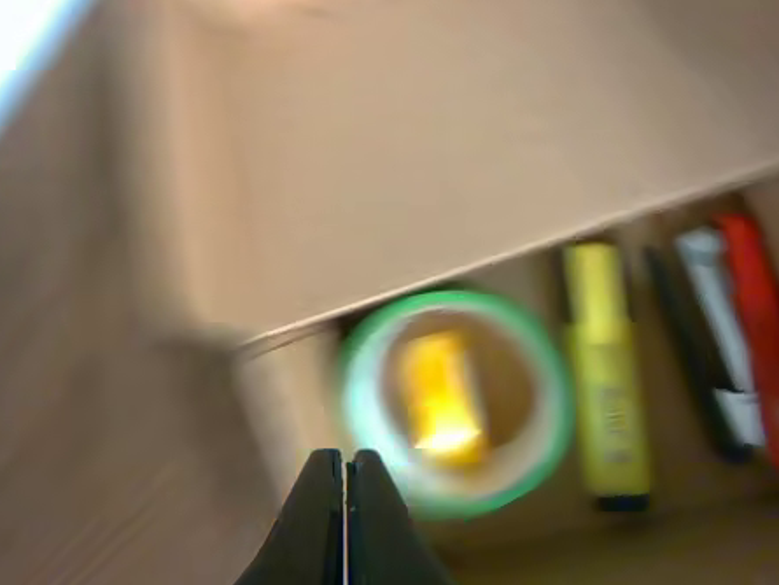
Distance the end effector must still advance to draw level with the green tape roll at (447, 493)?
Approx. 0.112m.
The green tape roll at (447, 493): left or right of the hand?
Right.
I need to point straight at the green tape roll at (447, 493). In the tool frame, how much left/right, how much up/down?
Right by 0.042m, then down by 0.124m.
